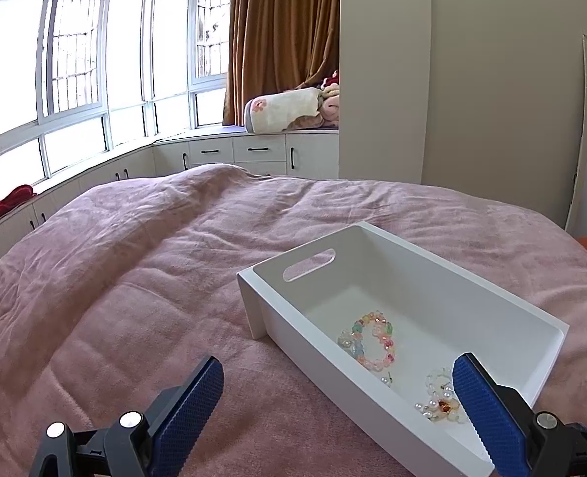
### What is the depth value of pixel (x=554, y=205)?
~1092 millimeters

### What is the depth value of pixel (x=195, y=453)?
~220 millimeters

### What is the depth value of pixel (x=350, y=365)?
~193 millimeters

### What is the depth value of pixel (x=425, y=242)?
~506 millimeters

